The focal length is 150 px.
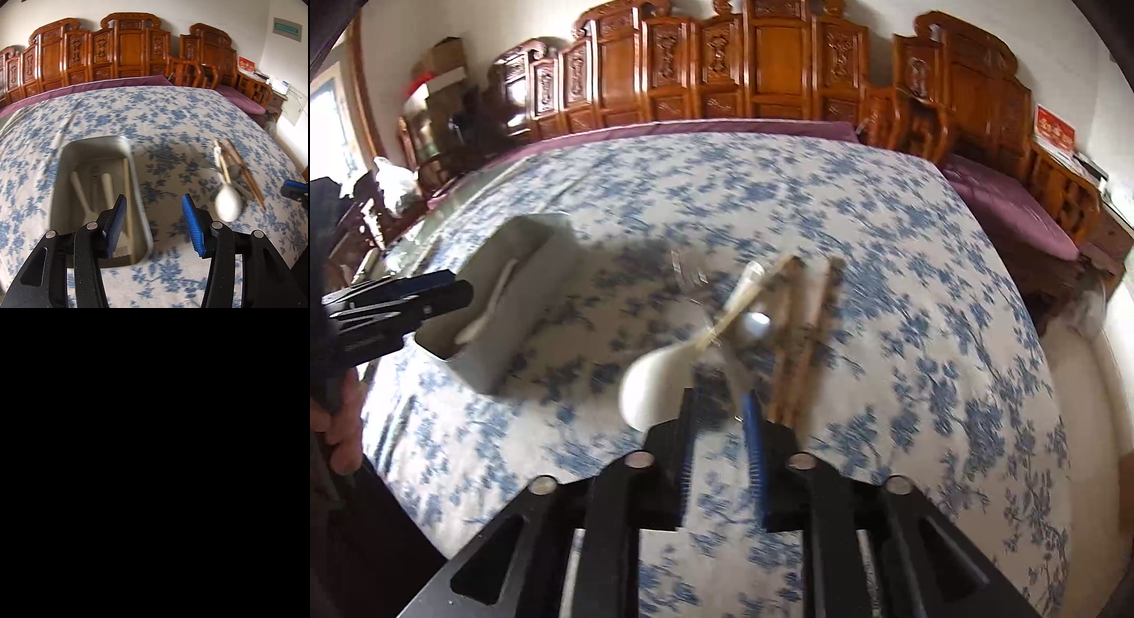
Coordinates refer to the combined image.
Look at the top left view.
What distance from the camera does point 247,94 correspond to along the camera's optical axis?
3.854ft

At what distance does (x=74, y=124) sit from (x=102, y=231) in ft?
1.254

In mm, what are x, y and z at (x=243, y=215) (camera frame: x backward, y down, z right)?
(-212, 110, 163)

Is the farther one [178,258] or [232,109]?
[232,109]

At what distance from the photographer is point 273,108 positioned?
1164mm

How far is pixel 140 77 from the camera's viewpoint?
1097 mm

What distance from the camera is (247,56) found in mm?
1233

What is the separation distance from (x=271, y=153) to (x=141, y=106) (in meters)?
0.456

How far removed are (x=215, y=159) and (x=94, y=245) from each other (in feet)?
0.995

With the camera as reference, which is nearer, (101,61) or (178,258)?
(178,258)

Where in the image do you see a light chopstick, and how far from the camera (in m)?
[126, 189], 0.235 m

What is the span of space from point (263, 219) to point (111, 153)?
0.331m

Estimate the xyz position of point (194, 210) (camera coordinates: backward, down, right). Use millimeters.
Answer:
(-89, 37, 27)

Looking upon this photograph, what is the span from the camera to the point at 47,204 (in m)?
0.195

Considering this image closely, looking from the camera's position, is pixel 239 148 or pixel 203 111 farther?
pixel 203 111

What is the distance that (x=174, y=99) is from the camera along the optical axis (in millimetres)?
533

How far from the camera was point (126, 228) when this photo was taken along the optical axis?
0.624ft

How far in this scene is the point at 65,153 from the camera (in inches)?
8.76
